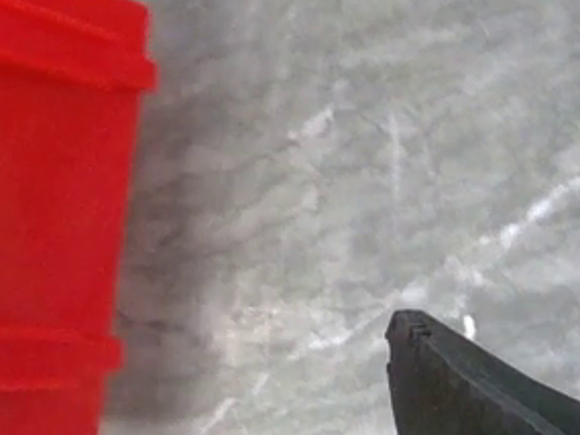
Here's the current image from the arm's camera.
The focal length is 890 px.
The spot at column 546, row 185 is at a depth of 28.9cm.
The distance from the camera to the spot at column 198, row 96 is 32.1cm.
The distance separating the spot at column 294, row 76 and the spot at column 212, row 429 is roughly 12.7cm.
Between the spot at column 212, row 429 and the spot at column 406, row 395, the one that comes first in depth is the spot at column 406, row 395.
